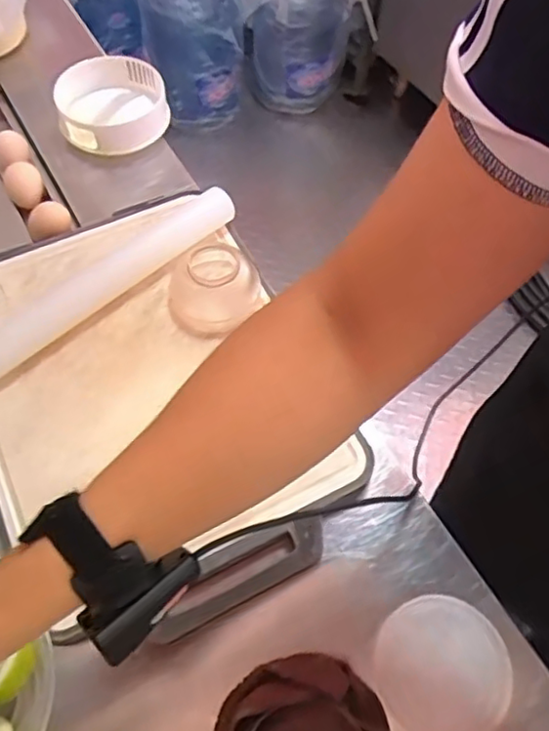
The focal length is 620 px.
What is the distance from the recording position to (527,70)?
0.221m

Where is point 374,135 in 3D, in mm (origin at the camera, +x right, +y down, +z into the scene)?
(308, -711, 1897)

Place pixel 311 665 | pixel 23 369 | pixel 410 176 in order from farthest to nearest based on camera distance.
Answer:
pixel 23 369, pixel 311 665, pixel 410 176

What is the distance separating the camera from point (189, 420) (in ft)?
1.054

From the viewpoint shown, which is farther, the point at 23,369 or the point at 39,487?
the point at 23,369

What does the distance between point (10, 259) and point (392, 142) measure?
154.6 centimetres

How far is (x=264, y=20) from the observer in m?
1.717

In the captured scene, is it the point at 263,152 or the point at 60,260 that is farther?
the point at 263,152

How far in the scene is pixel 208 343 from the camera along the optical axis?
593 millimetres

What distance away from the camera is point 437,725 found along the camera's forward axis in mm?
467

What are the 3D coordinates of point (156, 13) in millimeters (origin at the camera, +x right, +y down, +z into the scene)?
(-286, -858, 1491)

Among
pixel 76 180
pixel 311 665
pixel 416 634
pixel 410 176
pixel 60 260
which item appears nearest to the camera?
pixel 410 176

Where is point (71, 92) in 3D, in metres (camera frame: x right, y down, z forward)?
(-0.245, -0.330, 0.743)

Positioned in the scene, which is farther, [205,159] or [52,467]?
[205,159]

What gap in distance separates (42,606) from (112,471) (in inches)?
2.78

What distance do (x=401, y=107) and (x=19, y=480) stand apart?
178.3cm

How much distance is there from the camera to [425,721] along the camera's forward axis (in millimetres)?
469

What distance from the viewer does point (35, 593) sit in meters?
0.301

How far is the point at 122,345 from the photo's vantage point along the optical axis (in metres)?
0.592

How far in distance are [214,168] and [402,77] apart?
0.636 metres

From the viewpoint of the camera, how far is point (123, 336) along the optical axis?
0.595m

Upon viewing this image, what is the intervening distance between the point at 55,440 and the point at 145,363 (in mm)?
104

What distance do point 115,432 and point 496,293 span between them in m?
0.355
